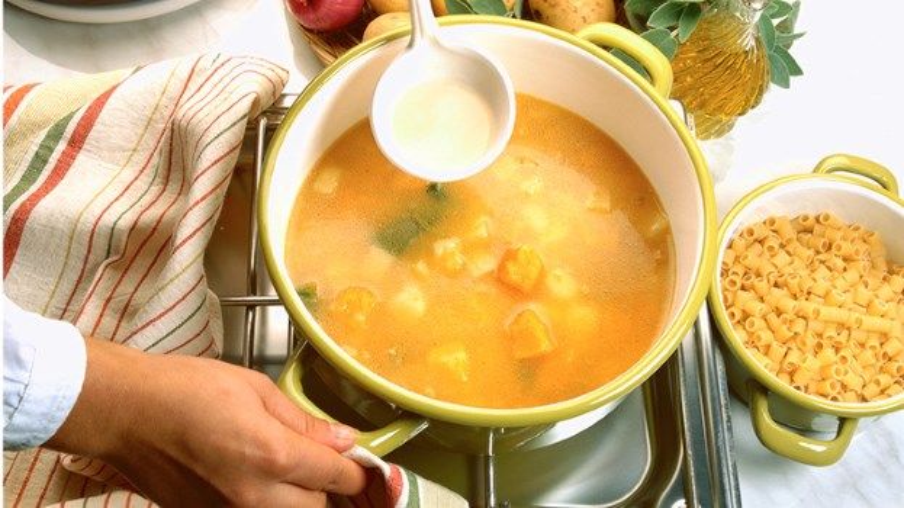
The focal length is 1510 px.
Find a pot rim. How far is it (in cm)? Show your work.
Position in the image: (479, 411)
Endpoints: (261, 237), (705, 280)
Span in pixels = √((705 - 261)² + (280 - 237)²) = 446 px
Real span ≈ 24.5 cm
Depth = focal length × real span / span in pixels = 1510 × 24.5 / 446 = 82.9 cm
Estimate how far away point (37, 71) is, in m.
1.136
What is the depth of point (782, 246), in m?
1.048
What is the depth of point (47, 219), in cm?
97.1
